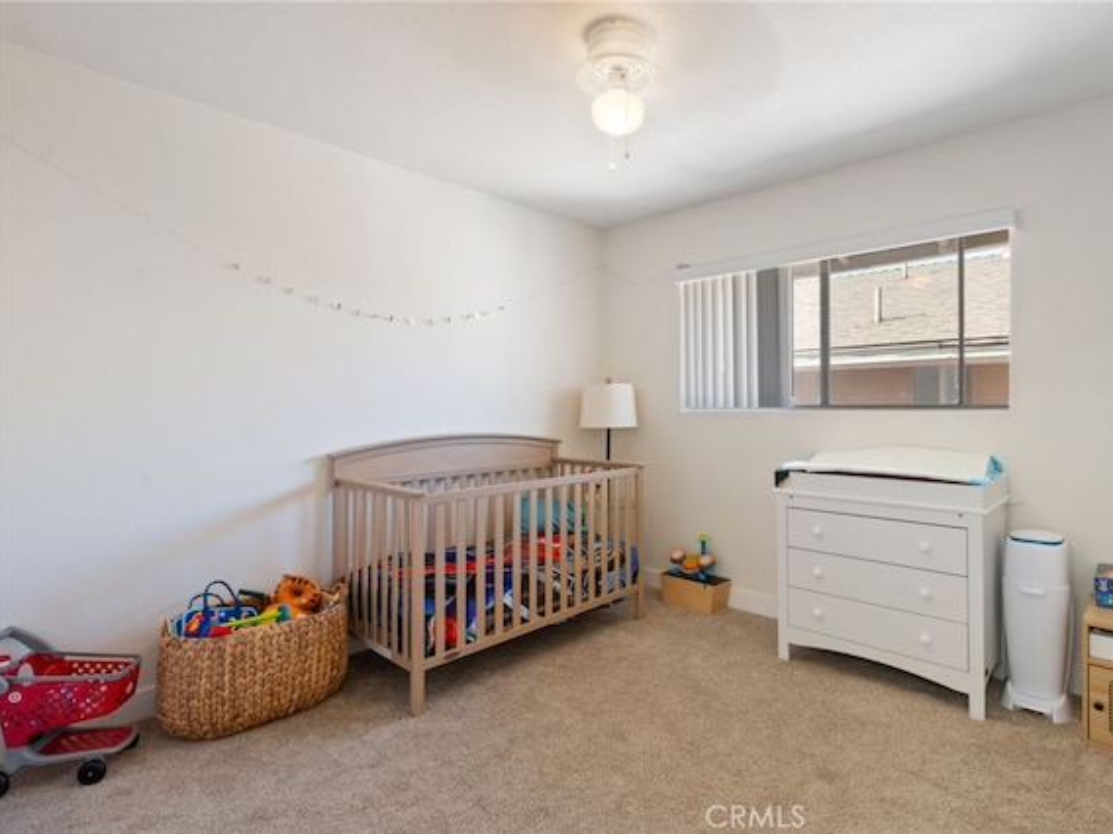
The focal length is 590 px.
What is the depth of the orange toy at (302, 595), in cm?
229.7
